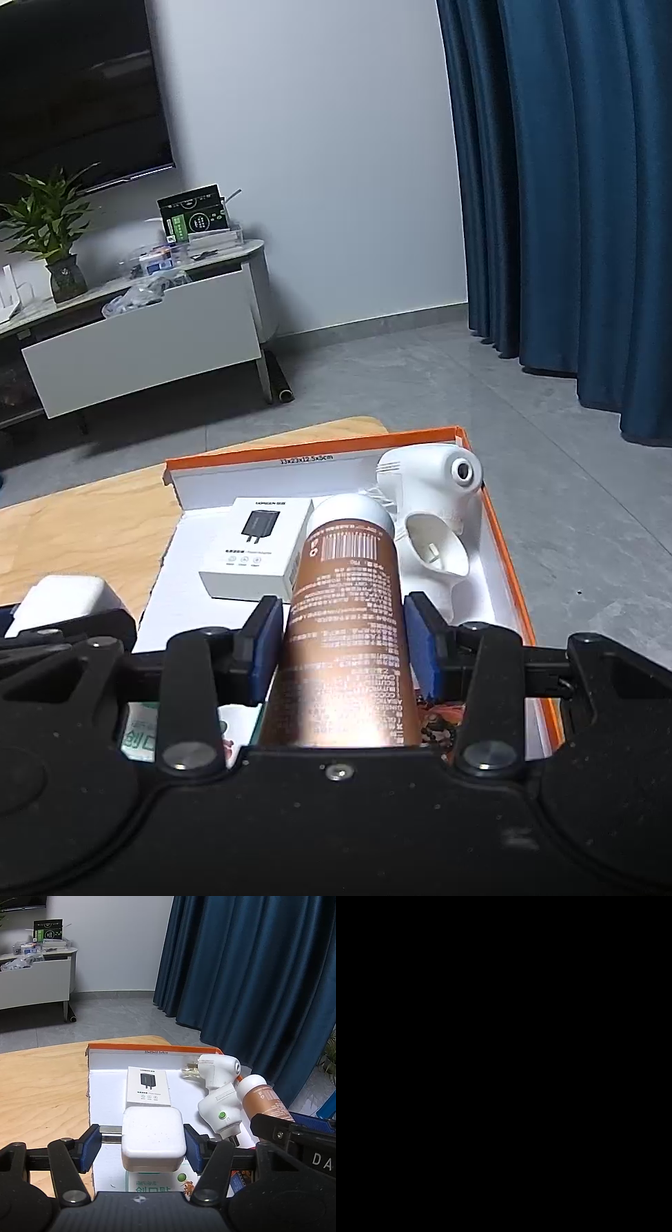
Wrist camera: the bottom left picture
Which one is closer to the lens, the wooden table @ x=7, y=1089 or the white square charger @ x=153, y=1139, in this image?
the white square charger

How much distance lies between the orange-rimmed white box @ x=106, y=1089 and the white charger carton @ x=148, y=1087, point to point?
about 6.7 cm

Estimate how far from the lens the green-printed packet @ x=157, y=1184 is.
about 18.3 cm

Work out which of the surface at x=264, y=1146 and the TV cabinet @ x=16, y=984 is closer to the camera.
the surface at x=264, y=1146

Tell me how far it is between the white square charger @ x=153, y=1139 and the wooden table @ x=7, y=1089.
about 27.0 cm

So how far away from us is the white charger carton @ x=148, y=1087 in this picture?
about 30.1 cm

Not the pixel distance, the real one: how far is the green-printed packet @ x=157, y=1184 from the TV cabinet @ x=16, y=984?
about 113.9 cm

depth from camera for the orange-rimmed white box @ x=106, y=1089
about 31.8 cm

